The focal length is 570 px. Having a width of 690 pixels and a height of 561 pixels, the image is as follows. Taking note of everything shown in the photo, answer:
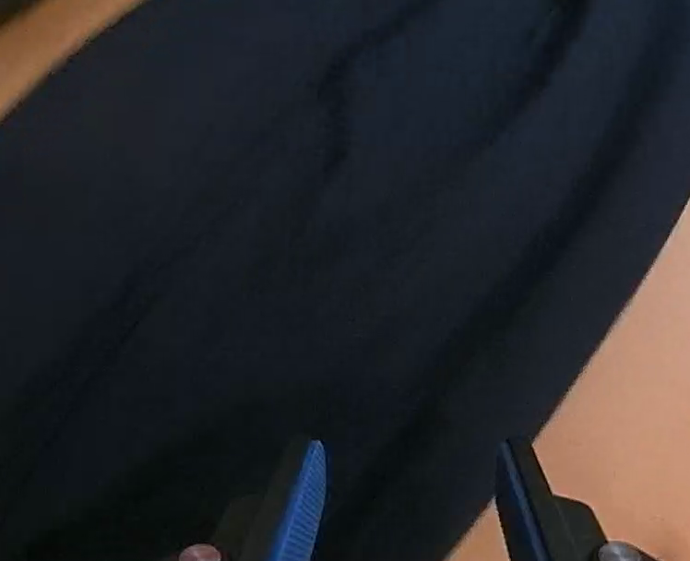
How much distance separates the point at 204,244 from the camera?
20.3 cm

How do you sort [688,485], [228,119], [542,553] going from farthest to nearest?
[228,119]
[688,485]
[542,553]

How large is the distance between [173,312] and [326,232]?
6.0 cm

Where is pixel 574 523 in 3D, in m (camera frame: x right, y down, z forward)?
(0.038, 0.041, 0.084)

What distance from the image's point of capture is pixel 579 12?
235mm

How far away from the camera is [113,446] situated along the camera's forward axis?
0.562 ft

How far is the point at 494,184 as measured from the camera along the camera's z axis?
0.656 feet

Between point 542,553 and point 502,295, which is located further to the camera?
point 502,295

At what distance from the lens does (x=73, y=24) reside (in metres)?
0.292

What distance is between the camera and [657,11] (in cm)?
23.5

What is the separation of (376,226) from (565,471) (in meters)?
0.106

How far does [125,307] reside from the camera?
7.72 inches

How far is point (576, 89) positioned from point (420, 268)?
10.8cm

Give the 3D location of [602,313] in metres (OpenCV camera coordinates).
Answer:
(0.090, 0.011, 0.185)

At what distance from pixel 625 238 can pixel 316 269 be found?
114 millimetres

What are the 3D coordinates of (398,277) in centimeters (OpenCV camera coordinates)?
(1.8, -0.1, 18.9)

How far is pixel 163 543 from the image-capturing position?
15.9cm

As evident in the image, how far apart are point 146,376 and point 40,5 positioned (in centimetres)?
28.6

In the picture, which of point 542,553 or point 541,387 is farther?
point 541,387

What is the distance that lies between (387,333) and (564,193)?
86 mm

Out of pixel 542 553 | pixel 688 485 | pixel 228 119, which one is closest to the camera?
pixel 542 553

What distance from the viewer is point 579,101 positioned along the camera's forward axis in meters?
0.214
